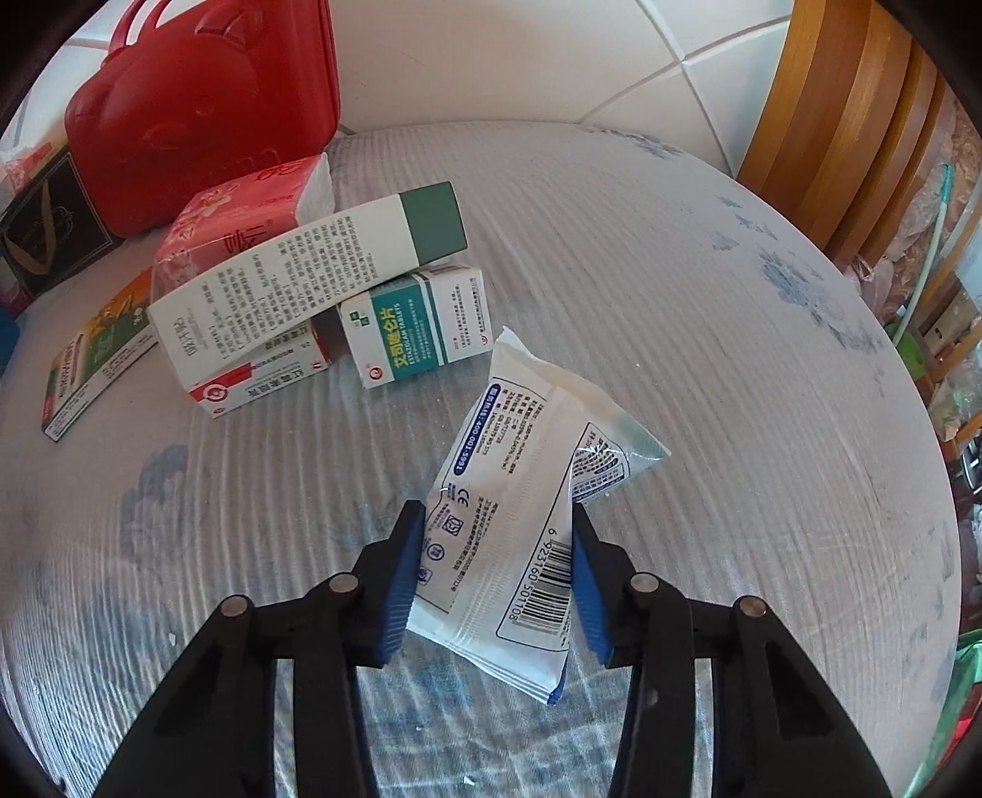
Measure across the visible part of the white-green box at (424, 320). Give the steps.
True span: about 5.8 cm
Edge pixels: (348, 343), (486, 302)
Apparent span = sqrt((486 - 348)^2 + (343 - 302)^2) = 144 px
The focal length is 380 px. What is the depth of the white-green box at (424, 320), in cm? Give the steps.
Depth = focal length * true span / apparent span = 380 * 5.8 / 144 = 15.3 cm
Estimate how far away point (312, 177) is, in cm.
18.5
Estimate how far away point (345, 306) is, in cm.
13.1
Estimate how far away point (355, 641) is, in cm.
6.3
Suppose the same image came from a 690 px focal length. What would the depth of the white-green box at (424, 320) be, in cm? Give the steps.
Depth = focal length * true span / apparent span = 690 * 5.8 / 144 = 27.8 cm
